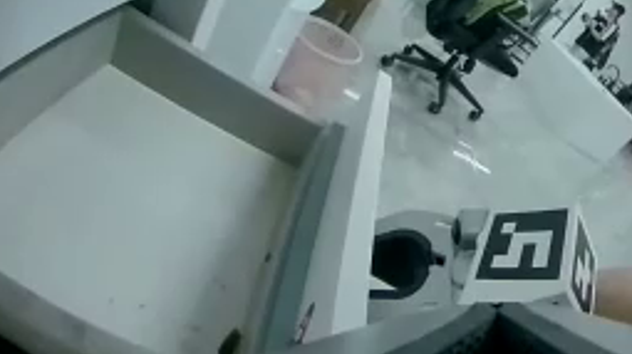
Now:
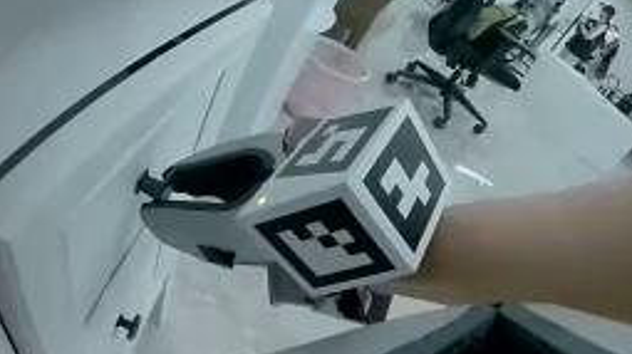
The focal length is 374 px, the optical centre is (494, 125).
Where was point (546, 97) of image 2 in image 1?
[544, 85]
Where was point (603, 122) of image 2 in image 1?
[602, 112]
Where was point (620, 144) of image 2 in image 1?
[619, 135]
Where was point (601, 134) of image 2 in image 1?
[599, 124]
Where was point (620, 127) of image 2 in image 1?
[619, 118]
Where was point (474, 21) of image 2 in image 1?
[473, 5]
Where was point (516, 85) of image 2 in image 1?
[514, 71]
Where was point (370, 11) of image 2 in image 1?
out of view
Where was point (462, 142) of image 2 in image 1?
[457, 128]
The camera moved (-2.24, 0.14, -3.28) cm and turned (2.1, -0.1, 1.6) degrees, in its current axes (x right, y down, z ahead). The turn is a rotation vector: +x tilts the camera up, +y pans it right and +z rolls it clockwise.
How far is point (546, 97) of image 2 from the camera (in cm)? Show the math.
Match in image 1: (544, 85)
Lens distortion: small
With the camera's turn undone = (544, 85) rotated by (-2.1, 0.1, -1.6) degrees = (544, 97)
Shift in x = 544 - 546 = -2 px, too small to triangulate
Estimated depth ~ 384.9 cm
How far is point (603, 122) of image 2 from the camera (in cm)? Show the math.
Match in image 1: (602, 112)
Lens distortion: small
With the camera's turn undone = (602, 112) rotated by (-2.1, 0.1, -1.6) degrees = (602, 123)
Shift in x = 602 - 603 = -1 px, too small to triangulate
Estimated depth ~ 376.9 cm
